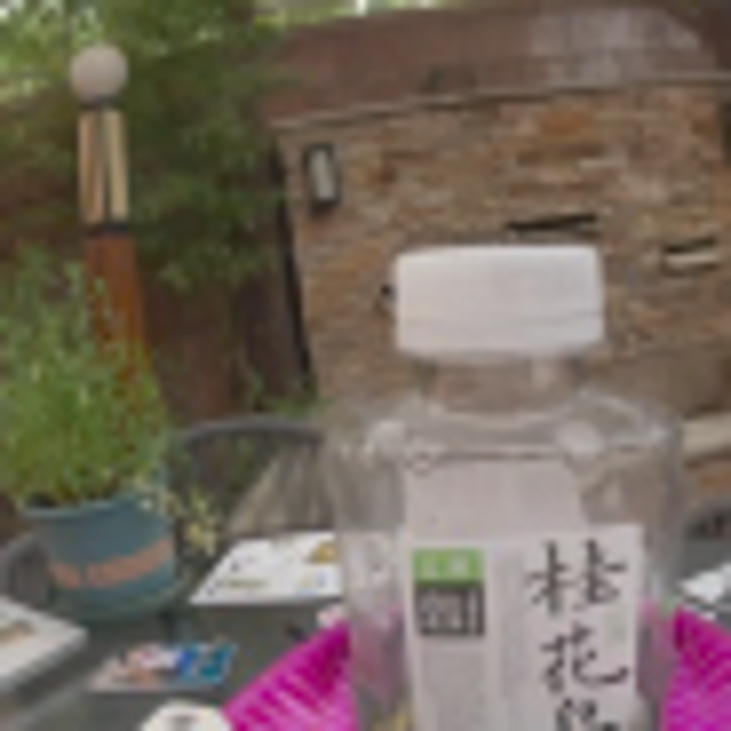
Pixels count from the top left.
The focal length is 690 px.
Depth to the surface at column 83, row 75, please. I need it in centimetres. Estimated at 239.0cm.
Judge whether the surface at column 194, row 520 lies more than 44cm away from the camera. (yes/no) Yes
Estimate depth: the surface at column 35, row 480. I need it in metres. Roughly 0.545m.
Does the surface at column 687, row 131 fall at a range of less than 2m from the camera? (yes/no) No
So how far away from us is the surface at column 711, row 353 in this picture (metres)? About 3.296m from the camera.
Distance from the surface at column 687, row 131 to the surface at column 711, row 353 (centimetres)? Around 119.2cm, point to point.
